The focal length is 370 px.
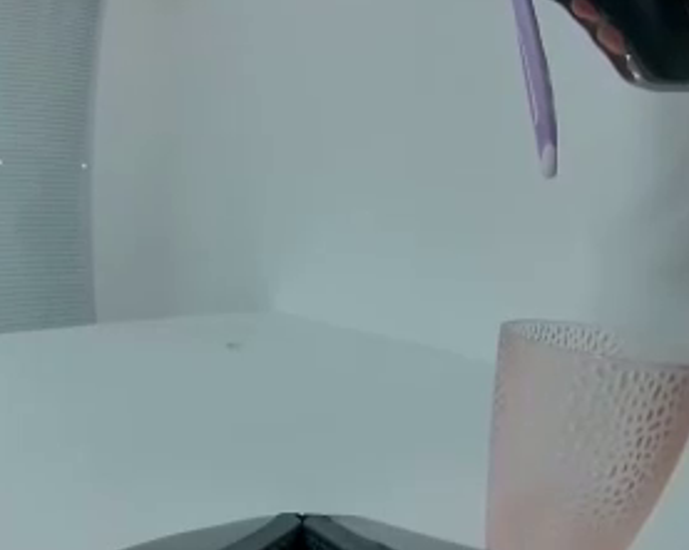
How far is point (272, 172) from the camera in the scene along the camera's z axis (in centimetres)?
86.2

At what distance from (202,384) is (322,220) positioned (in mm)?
462

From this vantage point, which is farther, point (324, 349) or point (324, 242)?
point (324, 242)

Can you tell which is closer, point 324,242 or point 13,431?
point 13,431

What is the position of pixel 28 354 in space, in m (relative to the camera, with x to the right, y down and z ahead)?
(-0.404, 0.091, 0.376)

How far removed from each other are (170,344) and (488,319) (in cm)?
44.3

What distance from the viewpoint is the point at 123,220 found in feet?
4.299

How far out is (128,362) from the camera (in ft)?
1.273

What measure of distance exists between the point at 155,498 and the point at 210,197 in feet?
3.405

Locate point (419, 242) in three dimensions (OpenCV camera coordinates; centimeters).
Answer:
(11.6, -5.1, 58.8)

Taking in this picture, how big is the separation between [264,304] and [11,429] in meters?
0.689

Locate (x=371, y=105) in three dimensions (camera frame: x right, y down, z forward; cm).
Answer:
(5.1, -29.9, 65.1)

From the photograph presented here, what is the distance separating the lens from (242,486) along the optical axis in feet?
0.619

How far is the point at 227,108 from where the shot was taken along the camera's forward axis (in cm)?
101.0

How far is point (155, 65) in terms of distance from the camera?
1350 mm

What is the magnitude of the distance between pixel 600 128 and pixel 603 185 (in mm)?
69

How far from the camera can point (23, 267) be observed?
1089mm

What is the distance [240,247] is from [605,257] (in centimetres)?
81.0

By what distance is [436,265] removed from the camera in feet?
1.861

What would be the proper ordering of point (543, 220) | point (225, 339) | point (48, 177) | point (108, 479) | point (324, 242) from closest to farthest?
point (108, 479), point (543, 220), point (225, 339), point (324, 242), point (48, 177)

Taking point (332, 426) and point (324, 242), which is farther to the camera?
point (324, 242)

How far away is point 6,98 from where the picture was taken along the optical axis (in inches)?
39.61

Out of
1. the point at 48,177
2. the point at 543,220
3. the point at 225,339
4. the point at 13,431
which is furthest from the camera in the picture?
the point at 48,177
